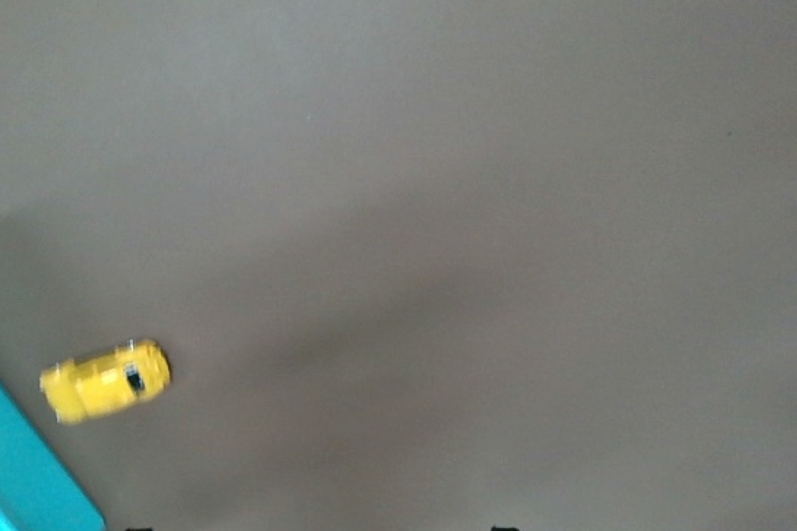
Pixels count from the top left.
### Taking min over x of the image's centre point and the car, which would be picked, the object or the centre?
the object

### Could the gripper sweep through the whole right half of the photo and hit the car?
no

